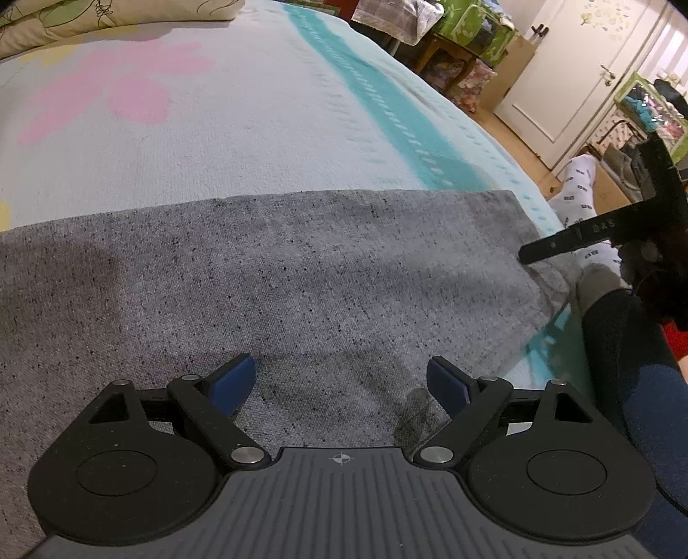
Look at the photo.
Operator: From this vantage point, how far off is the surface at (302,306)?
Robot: approx. 167mm
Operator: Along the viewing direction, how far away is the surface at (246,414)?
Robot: approx. 131mm
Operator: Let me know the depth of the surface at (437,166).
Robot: approx. 342mm
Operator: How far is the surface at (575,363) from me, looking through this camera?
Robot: approx. 242mm
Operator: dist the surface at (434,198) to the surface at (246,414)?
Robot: approx. 220mm
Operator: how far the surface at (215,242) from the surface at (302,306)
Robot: approx. 59mm
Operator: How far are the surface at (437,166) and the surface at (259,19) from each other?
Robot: approx. 589mm
